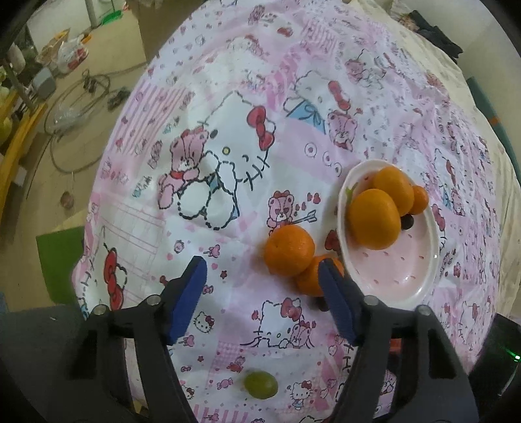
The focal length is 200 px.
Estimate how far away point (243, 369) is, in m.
0.141
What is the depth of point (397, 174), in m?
0.196
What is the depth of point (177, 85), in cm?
20.4
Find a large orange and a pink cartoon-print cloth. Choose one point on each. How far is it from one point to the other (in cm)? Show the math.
Large orange: pixel (290, 247), depth ≈ 15.3 cm
Pink cartoon-print cloth: pixel (239, 135), depth ≈ 17.9 cm
Offset across the image ≈ 10.7 cm
Depth offset = 17.9 - 15.3 = 2.6 cm
Straight-line distance = √(offset across the image² + depth offset²) = √(10.7² + 2.6²) = 11.0 cm
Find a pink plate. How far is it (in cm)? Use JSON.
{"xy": [399, 273], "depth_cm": 21.1}
